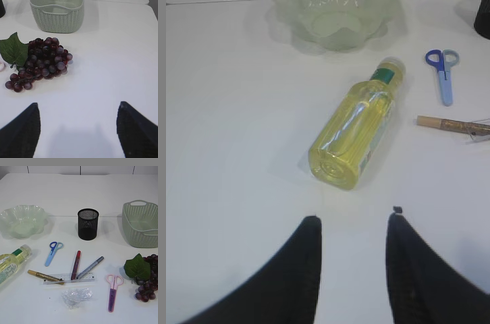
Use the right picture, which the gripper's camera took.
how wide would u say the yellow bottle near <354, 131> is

About 64 mm across.

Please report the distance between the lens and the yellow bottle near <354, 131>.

Close to 379 mm.

